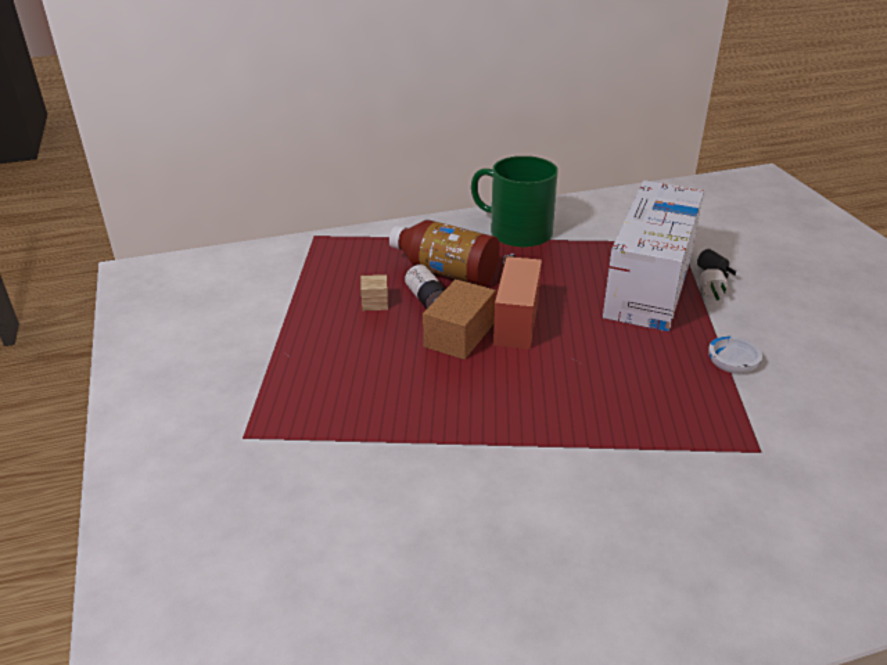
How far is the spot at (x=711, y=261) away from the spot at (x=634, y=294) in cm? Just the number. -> 16.2
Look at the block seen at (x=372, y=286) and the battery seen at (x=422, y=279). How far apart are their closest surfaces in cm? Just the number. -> 2.4
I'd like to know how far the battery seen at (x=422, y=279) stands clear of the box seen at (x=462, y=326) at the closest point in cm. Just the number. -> 0.8
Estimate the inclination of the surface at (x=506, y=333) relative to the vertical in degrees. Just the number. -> 0
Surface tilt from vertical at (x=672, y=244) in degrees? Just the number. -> 90
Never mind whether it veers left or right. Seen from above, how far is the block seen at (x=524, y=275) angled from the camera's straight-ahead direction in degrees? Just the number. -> 11
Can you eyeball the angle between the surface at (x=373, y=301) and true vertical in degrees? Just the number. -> 0
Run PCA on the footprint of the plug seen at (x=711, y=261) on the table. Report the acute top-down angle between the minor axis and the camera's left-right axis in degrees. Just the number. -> 29
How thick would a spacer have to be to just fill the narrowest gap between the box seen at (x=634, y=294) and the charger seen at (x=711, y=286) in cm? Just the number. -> 1.8
